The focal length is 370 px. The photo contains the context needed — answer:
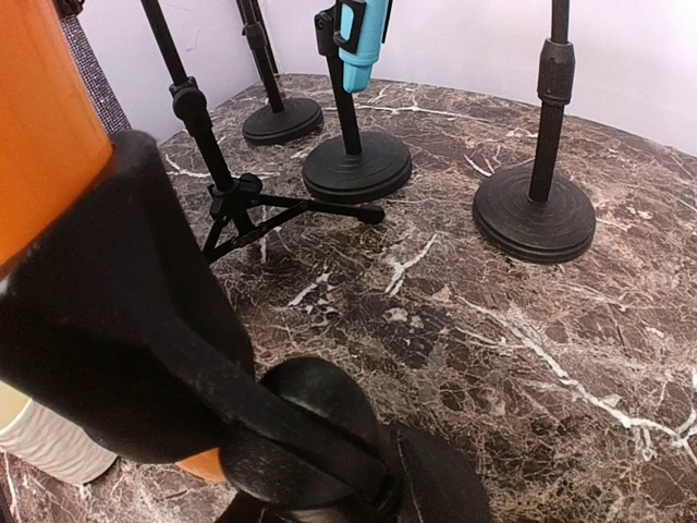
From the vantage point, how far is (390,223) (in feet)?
1.030

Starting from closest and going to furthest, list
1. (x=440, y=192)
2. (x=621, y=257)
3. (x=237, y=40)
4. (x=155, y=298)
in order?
(x=155, y=298)
(x=621, y=257)
(x=440, y=192)
(x=237, y=40)

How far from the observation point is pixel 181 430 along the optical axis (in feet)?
0.144

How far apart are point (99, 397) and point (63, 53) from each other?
0.041 metres

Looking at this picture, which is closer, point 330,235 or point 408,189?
point 330,235

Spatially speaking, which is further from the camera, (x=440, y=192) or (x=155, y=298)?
(x=440, y=192)

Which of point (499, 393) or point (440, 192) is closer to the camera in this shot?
point (499, 393)

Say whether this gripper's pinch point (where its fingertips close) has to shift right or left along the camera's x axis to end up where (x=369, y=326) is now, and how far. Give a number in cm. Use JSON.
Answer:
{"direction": "right", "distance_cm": 2.1}

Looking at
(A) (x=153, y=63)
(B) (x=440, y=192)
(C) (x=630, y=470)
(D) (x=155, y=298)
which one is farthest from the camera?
(A) (x=153, y=63)

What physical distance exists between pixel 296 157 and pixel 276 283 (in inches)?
7.41

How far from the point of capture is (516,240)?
0.257 metres

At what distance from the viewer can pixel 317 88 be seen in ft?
1.846

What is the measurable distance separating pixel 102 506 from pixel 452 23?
650mm

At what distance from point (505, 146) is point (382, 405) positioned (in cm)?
30.3

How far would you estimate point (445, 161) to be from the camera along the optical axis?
361mm

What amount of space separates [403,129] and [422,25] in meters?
0.201

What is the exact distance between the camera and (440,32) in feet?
1.499

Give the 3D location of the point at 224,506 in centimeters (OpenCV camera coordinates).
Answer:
(-6.6, 14.2, 18.0)

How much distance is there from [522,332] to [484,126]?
0.276m

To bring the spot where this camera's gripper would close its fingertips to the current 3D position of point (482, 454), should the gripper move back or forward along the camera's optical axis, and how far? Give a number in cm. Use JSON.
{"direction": "forward", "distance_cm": 8.4}

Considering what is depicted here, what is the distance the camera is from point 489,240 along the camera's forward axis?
0.907 feet

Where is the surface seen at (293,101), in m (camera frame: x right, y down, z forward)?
(-0.063, -0.227, 0.493)

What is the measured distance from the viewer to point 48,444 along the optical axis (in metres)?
0.158

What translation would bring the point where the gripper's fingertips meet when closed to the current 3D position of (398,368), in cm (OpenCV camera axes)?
(3.7, 1.4, 13.1)

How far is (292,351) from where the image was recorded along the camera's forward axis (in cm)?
24.7

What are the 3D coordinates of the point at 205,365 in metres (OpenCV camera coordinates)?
(-0.016, 0.012, 0.041)

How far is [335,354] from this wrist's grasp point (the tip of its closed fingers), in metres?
0.146
